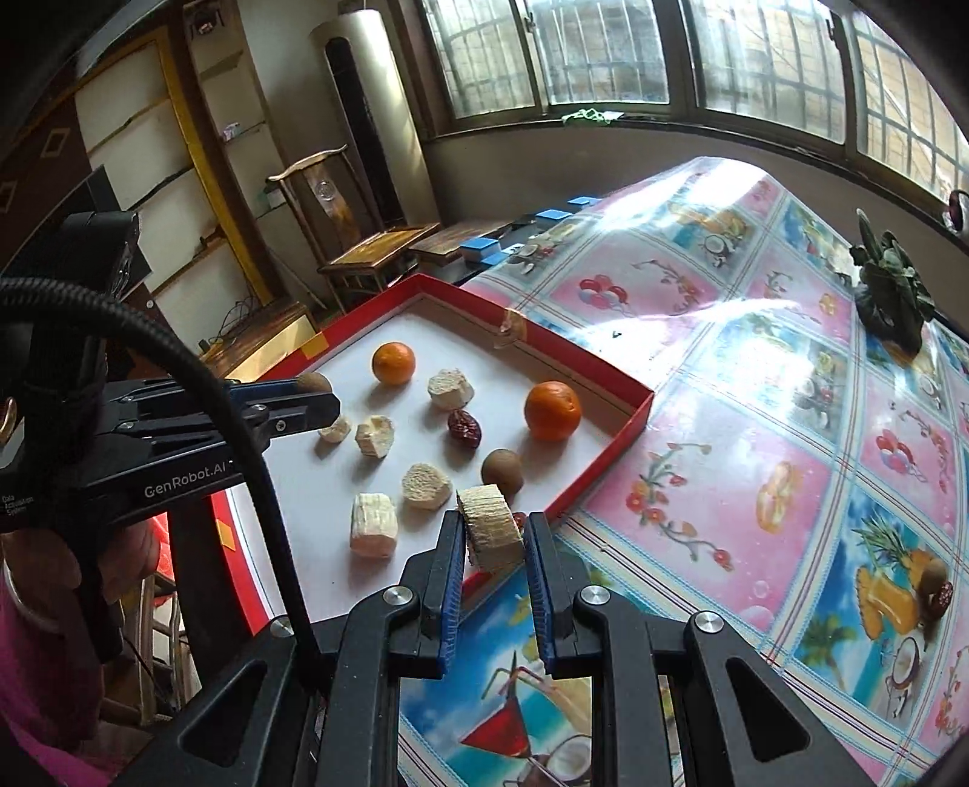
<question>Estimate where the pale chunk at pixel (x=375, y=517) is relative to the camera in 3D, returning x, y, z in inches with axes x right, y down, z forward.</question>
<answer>(-2.3, 1.8, 7.2)</answer>
